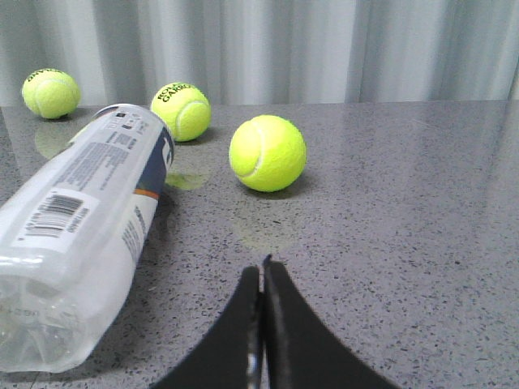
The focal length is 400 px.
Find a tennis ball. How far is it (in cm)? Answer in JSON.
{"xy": [268, 149], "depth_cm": 31.7}
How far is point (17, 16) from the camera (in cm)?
58.5
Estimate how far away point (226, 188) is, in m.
0.36
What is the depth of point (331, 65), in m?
0.62
